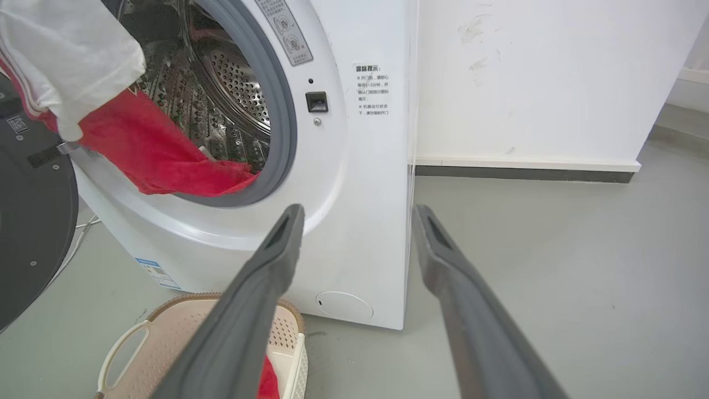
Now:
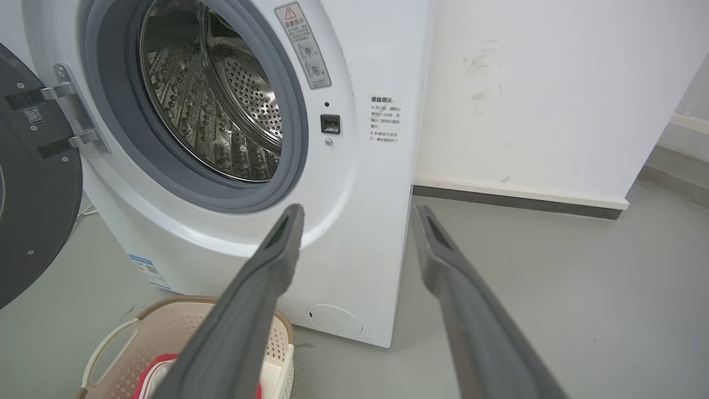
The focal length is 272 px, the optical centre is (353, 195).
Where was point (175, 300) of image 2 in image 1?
[184, 298]
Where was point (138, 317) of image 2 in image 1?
[148, 318]
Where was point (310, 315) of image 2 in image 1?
[319, 303]
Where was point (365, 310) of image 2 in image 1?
[374, 294]
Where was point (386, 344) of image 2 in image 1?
[399, 327]
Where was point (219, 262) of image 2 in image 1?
[224, 258]
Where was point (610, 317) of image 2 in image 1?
[627, 283]
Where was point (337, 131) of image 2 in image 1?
[324, 109]
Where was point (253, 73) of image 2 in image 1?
[241, 64]
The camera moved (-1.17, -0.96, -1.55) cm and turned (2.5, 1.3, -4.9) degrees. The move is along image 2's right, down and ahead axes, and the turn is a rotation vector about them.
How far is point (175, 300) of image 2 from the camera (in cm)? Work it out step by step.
In image 1: (184, 298)
Lens distortion: small
Without the rotation = (184, 298) rotated by (-2.5, -1.3, 4.9) degrees = (163, 298)
Disparity in x = 163 - 175 = -12 px
Pixels from centre = 163 - 353 = -190 px
Depth = (focal length · move right - pixels from centre · move ahead) / disparity = (272 · (-1.17) - (-190) · (-1.55)) / (-12) = (-318.24 - 294.5) / (-12) = -612.74 / (-12) = 51.1 cm
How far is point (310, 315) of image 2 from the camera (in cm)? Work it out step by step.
In image 1: (319, 303)
Lens distortion: small
Without the rotation = (319, 303) rotated by (-2.5, -1.3, 4.9) degrees = (302, 314)
Disparity in x = 302 - 310 = -8 px, too small to triangulate
Estimated depth ≈ 55.2 cm
